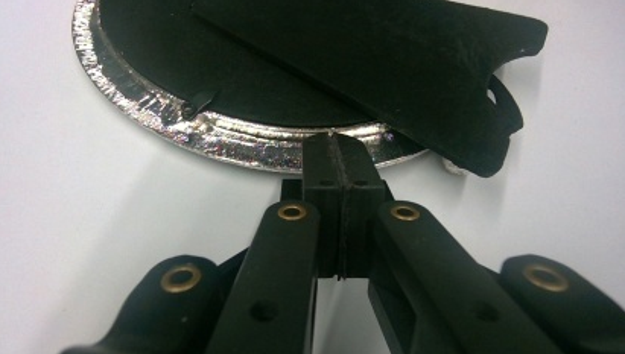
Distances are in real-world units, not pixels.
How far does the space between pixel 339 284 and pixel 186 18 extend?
11.1cm

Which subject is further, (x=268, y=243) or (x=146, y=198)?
(x=146, y=198)

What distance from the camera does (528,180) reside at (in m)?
0.114

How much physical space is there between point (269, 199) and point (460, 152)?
5.9cm

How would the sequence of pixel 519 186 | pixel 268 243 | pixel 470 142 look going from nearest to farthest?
1. pixel 268 243
2. pixel 470 142
3. pixel 519 186

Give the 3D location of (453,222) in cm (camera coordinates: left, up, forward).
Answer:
(-4.6, -1.5, 10.8)

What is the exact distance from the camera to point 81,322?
94 millimetres

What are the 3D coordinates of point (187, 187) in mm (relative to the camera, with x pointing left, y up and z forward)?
(43, -4, 113)

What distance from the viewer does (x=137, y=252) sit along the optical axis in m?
0.103

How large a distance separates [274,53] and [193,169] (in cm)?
4.9

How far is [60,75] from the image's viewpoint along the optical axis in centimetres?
13.5

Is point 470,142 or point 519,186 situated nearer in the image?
point 470,142

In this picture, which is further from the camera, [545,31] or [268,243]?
[545,31]

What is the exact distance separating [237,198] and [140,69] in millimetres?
55

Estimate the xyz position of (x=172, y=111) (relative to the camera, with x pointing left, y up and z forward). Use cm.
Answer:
(4.5, 2.1, 10.4)

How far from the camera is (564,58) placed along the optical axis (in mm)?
137

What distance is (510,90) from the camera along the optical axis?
0.428ft

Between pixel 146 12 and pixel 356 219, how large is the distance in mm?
116

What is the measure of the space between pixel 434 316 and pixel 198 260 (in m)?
0.041

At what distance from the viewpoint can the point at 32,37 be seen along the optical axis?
144 mm

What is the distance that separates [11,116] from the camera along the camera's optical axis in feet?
0.412

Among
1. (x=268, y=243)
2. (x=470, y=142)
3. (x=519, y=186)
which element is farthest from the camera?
(x=519, y=186)

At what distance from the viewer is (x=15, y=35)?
0.144 metres
